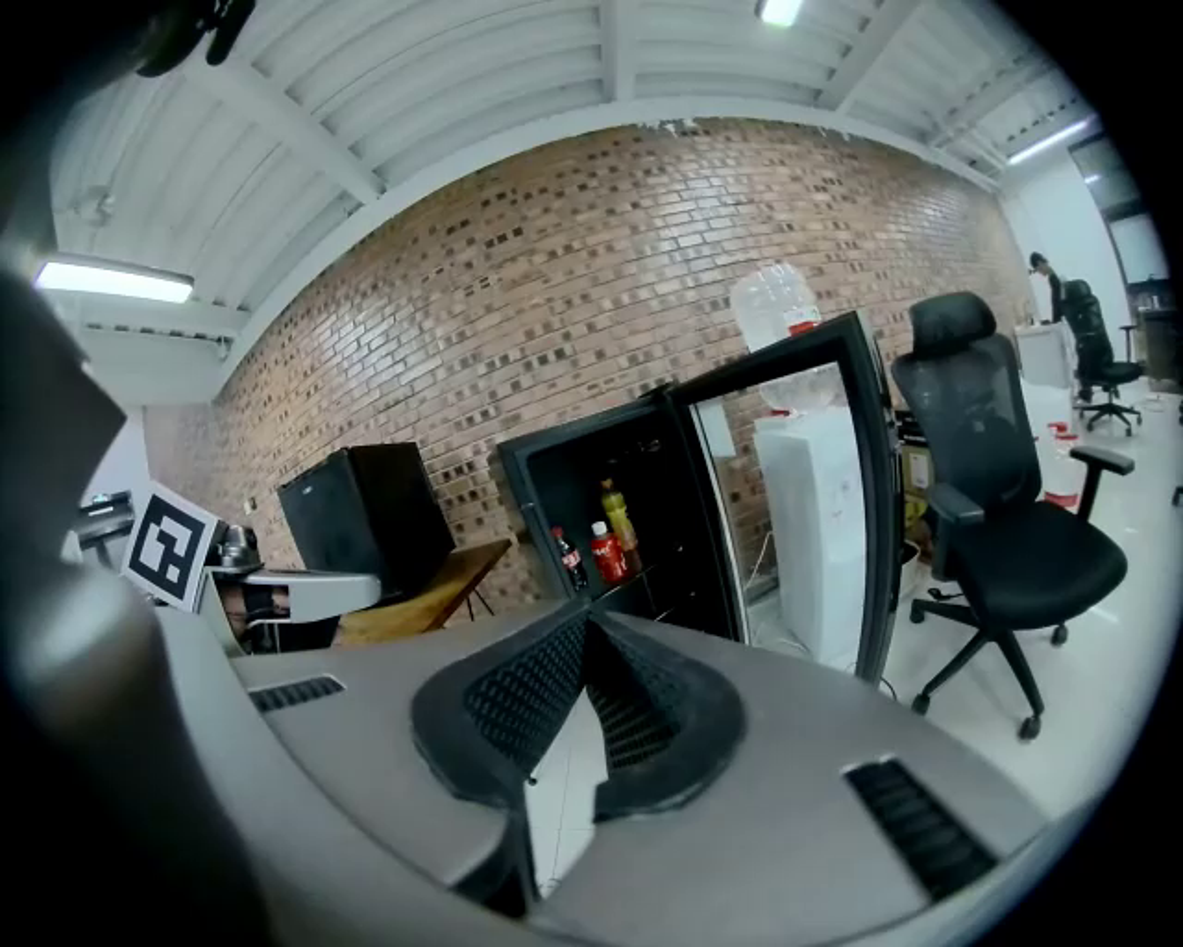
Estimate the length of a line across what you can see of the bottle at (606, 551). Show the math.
Physical size ≈ 15.8 cm
Opposite edges: (598, 521), (616, 584)
Size in the image = √((616 − 598)² + (584 − 521)²) = 66 px
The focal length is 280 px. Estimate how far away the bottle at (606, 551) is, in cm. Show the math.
Distance = focal length × physical size ÷ size in the image = 280 × 15.8 ÷ 66 = 67.0 cm
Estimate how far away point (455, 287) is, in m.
1.06
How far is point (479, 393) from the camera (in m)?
1.11
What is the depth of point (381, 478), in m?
0.78
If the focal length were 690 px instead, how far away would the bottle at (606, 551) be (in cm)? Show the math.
Distance = focal length × physical size ÷ size in the image = 690 × 15.8 ÷ 66 = 165.2 cm
